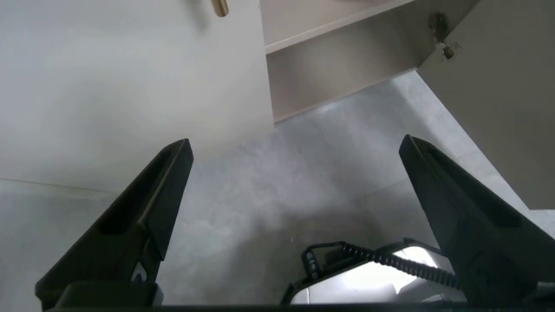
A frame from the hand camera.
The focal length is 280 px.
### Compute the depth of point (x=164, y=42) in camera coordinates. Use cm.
Approximately 22.3 centimetres.

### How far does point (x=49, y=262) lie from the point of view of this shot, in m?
I'd say 0.481 metres.

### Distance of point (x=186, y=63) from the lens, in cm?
The camera is 26.1 centimetres from point (x=186, y=63).

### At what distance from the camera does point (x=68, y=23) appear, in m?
Approximately 0.175 metres.

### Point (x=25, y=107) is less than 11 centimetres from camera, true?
nope

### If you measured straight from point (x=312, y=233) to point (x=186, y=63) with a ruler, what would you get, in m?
Roughly 0.537 metres.

